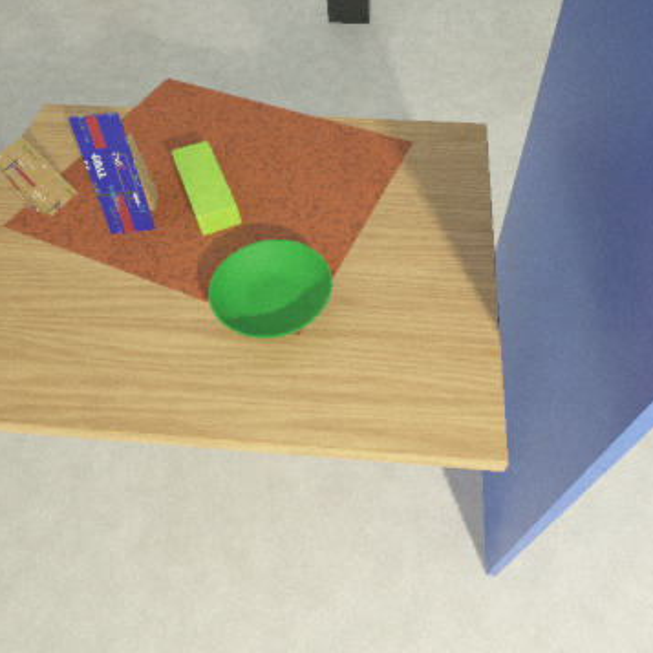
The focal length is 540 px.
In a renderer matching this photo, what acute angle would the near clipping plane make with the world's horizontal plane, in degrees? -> about 33°
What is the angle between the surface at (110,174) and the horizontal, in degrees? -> about 71°
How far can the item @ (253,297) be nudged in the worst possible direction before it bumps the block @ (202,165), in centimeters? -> about 7.9 centimetres
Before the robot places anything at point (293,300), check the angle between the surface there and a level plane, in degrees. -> about 0°
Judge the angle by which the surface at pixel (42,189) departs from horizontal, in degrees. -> about 61°
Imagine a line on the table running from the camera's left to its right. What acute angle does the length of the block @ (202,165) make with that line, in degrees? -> about 68°
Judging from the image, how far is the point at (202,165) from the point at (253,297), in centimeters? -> about 24.7 centimetres
